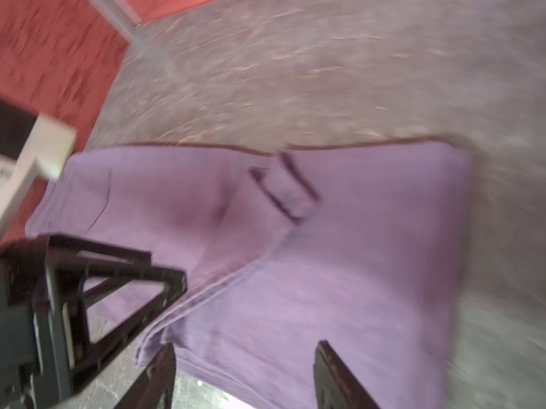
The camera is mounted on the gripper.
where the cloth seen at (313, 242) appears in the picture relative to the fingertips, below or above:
above
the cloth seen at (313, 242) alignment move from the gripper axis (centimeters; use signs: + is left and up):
(-7, -4)
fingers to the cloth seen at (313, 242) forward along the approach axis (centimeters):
15
